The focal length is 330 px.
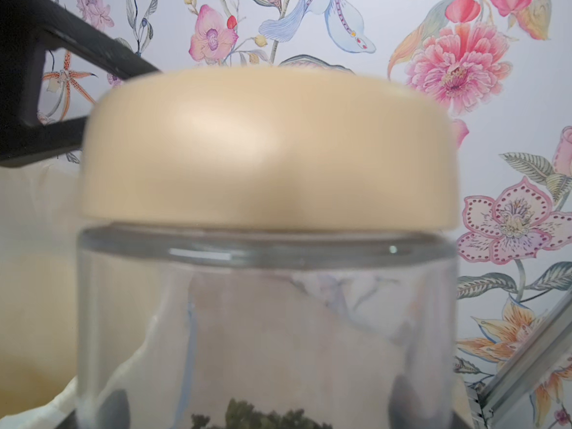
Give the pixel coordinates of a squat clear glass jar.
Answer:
[268, 308]

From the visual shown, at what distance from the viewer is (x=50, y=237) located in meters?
0.329

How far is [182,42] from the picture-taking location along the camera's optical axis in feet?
1.994

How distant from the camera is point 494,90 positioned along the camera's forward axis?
509mm

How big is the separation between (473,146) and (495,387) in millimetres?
441

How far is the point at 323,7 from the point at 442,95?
0.737ft

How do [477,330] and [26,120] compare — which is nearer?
[26,120]

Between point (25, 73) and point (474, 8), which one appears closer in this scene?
point (25, 73)

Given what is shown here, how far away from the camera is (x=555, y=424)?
1.780 ft

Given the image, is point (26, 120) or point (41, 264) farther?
point (41, 264)

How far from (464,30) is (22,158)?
0.562 meters

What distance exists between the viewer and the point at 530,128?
0.512 metres

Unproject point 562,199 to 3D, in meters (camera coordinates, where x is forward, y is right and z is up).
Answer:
(0.533, 0.415, 0.020)

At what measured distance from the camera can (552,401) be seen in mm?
563

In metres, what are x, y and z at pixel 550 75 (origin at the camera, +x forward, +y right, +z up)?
(0.487, 0.361, 0.177)

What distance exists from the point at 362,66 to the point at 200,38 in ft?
0.966

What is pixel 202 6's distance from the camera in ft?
1.896

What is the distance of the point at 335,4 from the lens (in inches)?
20.64
